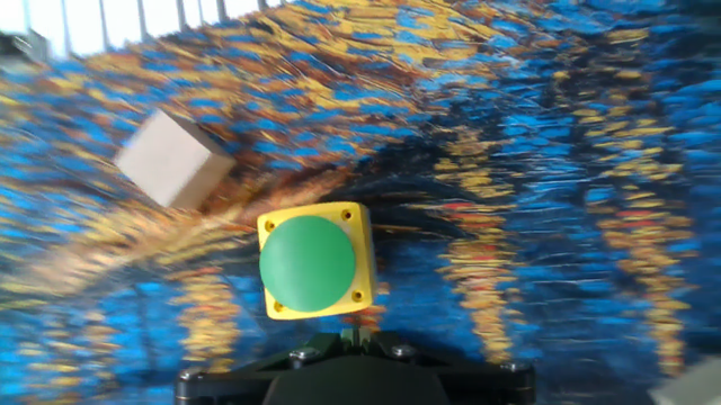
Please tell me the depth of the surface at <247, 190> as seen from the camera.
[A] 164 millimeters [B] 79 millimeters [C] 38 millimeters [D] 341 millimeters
D
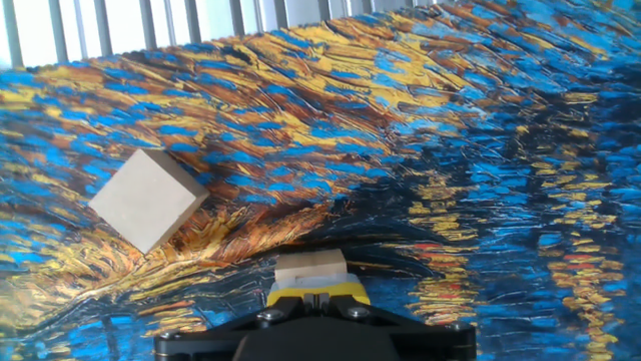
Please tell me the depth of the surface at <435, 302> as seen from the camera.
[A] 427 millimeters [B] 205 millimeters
A
